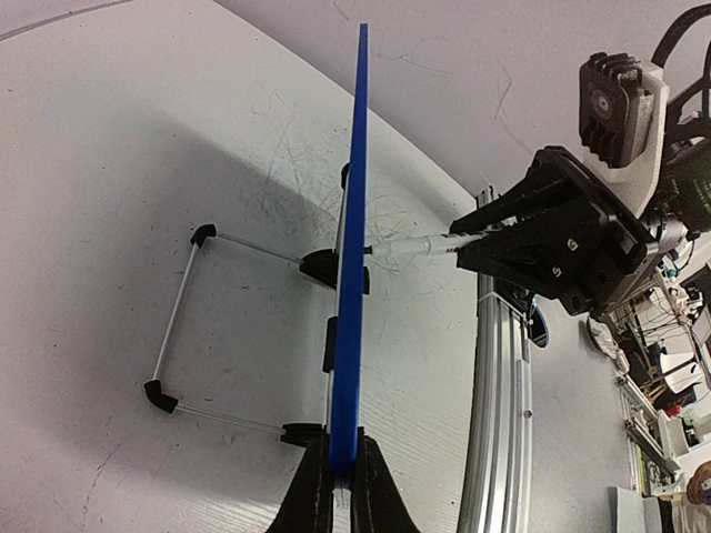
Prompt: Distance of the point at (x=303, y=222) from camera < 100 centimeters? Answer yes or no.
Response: Yes

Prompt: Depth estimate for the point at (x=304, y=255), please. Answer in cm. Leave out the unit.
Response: 37.0

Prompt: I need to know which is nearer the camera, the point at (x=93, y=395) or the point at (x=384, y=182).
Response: point at (x=93, y=395)

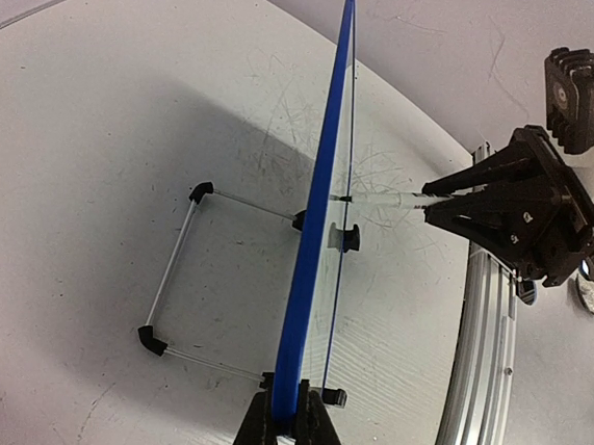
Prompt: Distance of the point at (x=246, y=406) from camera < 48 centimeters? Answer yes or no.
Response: Yes

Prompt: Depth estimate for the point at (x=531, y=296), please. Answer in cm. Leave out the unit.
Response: 49.3

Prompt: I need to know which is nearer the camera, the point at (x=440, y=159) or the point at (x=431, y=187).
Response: point at (x=431, y=187)

